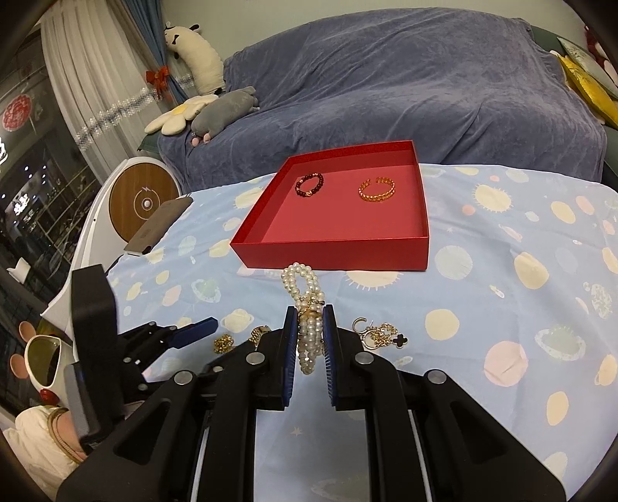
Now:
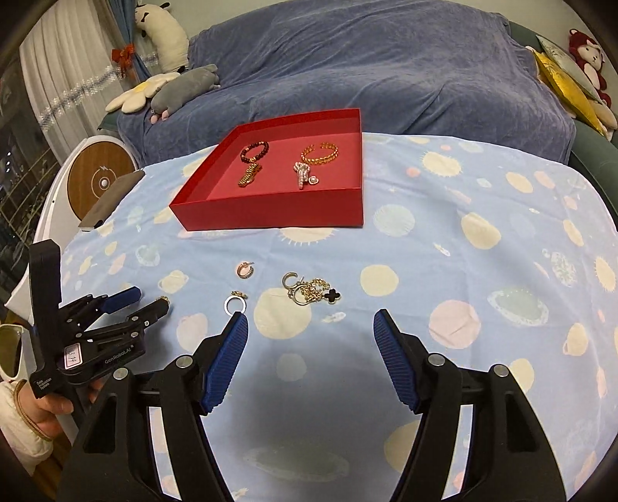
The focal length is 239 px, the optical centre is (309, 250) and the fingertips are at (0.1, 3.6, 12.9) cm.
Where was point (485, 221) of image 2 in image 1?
[535, 260]
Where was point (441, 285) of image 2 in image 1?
[496, 327]
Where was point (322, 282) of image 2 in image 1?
[390, 327]
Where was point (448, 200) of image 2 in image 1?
[502, 240]
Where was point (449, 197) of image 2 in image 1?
[503, 237]
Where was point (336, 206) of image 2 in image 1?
[403, 253]
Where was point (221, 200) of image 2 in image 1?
[288, 243]
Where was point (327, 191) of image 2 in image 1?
[395, 240]
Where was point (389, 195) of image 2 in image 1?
[448, 235]
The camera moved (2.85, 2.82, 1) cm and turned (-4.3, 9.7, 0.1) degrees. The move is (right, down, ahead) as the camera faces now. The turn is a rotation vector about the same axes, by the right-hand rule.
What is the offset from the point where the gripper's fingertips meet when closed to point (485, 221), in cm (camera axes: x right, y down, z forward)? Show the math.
Same point in image 1: (535, 260)
Lens distortion: too large to triangulate
Depth by eye: about 20.4 cm
Right of the camera: about 19.0 cm
Down from the camera: about -3.1 cm
Offset = (right, down, depth) - fingertips = (19.0, -3.1, 20.4) - (0.1, 3.6, 12.9) = (18.9, -6.7, 7.5) cm
Between the fingers? no
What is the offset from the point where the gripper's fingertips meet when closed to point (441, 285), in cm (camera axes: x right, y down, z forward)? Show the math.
Same point in image 1: (496, 327)
Lens distortion: too large to triangulate
Depth by eye: about 18.8 cm
Right of the camera: about 11.8 cm
Down from the camera: about 3.1 cm
Offset = (right, down, depth) - fingertips = (11.8, 3.1, 18.8) - (0.1, 3.6, 12.9) = (11.7, -0.5, 5.9) cm
Between the fingers? no
